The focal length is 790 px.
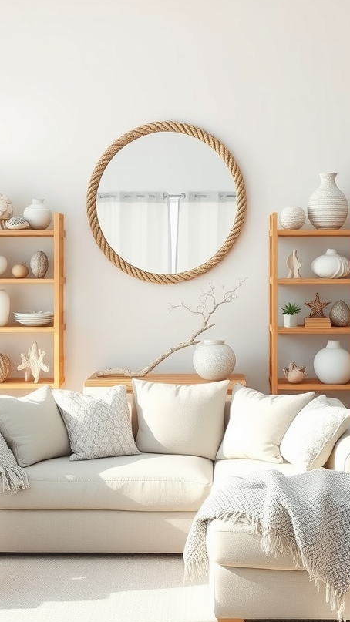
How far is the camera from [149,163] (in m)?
4.88

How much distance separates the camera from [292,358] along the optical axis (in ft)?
16.2

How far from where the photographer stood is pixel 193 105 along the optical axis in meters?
4.87

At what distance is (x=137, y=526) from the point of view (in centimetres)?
363

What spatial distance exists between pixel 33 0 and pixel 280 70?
1584 millimetres

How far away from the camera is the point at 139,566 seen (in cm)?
355

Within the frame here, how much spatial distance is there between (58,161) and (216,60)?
1152mm

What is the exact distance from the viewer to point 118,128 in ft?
16.0

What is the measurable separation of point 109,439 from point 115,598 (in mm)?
945

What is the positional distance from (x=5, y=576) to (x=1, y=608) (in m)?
0.37

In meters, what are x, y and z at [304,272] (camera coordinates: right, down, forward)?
(0.81, -0.24, 4.91)

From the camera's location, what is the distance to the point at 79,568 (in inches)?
139

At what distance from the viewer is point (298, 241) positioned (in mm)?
4886

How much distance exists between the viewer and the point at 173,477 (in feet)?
12.0

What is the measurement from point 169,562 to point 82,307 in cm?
186

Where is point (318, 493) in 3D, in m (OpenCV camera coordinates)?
(0.55, 0.69, 2.98)

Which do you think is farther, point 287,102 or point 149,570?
point 287,102

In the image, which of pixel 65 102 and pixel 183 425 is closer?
pixel 183 425

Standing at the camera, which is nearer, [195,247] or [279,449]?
[279,449]

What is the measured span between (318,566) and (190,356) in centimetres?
226

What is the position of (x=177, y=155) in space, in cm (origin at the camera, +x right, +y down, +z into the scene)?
(2, -96, 487)
